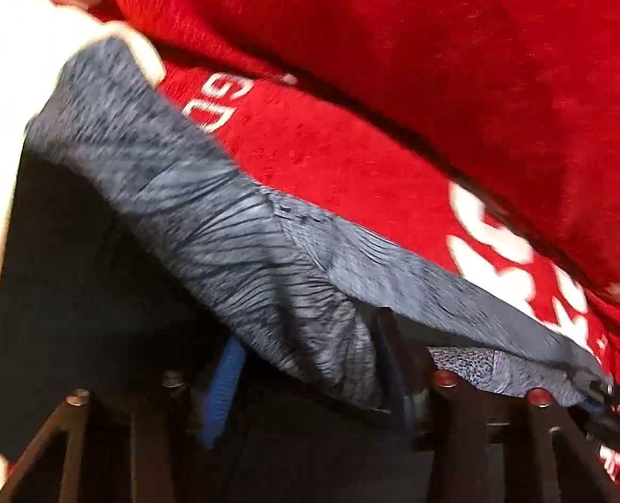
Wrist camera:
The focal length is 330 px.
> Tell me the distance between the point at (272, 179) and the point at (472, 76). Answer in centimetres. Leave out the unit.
13.7
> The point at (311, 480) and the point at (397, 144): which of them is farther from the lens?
point at (397, 144)
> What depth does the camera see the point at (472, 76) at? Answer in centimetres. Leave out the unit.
15.2
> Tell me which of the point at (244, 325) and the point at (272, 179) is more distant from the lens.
point at (272, 179)
